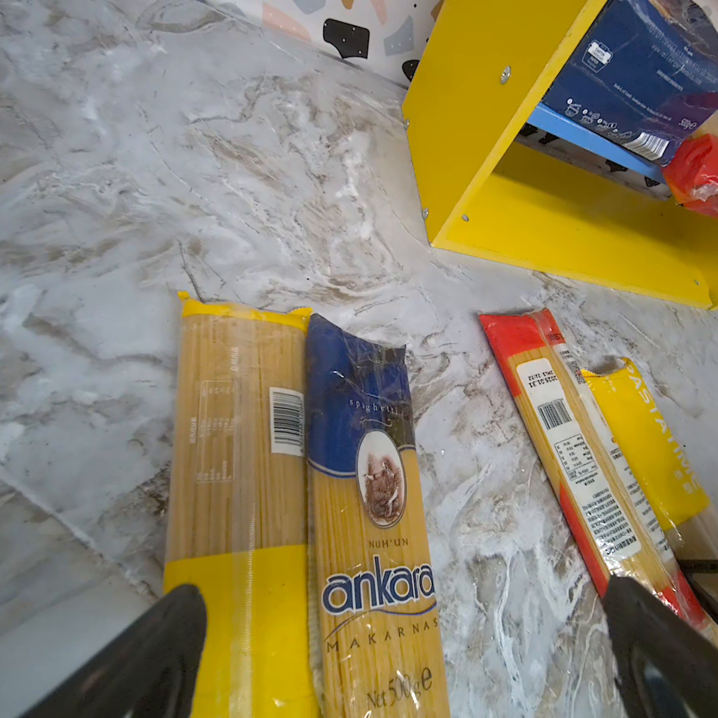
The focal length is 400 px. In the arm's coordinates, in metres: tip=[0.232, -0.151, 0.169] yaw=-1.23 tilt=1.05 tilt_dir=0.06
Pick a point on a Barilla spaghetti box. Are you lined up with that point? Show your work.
Barilla spaghetti box: at (648, 76)
Spot straight below the gripper: (286, 621)
Offset right in the image ≈ 0.164 m
Offset up in the image ≈ 0.299 m
Image right, in the arm's axes = (cos(yaw), sin(yaw)) = (cos(-1.23), sin(-1.23)) = (0.334, -0.942)
Image up, in the arm's axes = (-sin(yaw), cos(yaw)) = (0.942, 0.334)
Move = offset right · image right + offset up · image up = 0.164 · (0.334, -0.942) + 0.299 · (0.942, 0.334) = (0.336, -0.055) m
Target = tip + move = (0.232, -0.151) + (0.336, -0.055) = (0.568, -0.206) m
Length of the move = √(0.336² + (-0.055)²) = 0.340 m
Lined up (within 0.02 m)? 0.340 ≥ 0.02, so no
